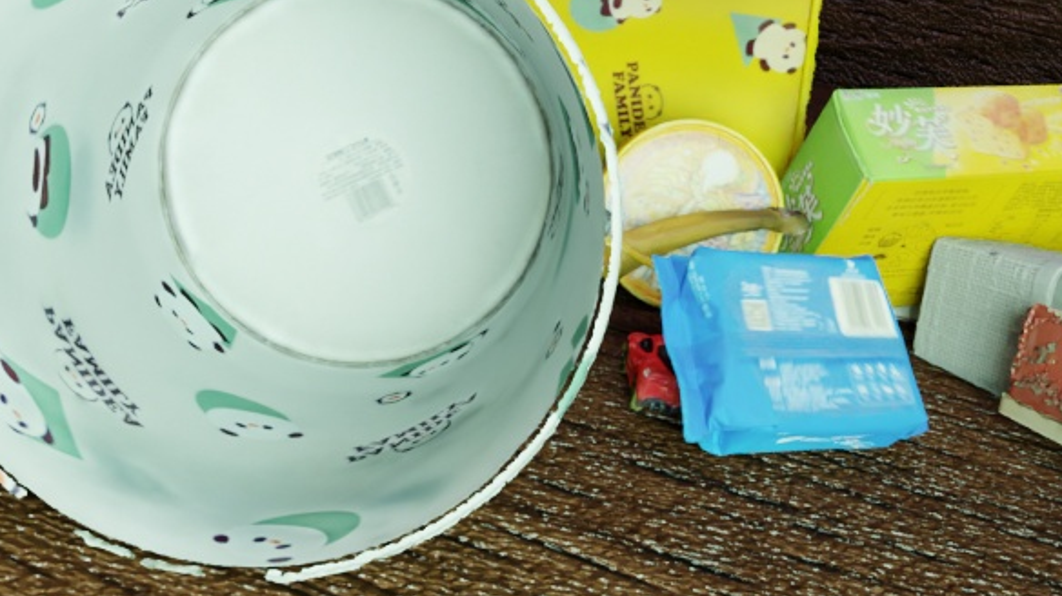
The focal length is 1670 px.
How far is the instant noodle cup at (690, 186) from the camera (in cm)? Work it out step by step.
Opposite edges: (660, 123), (660, 305)
True span ≈ 11.7 cm
Span in pixels = 305 - 123 = 182 px
Distance from the camera = focal length * true span / span in pixels = 1670 * 11.7 / 182 = 107.4 cm
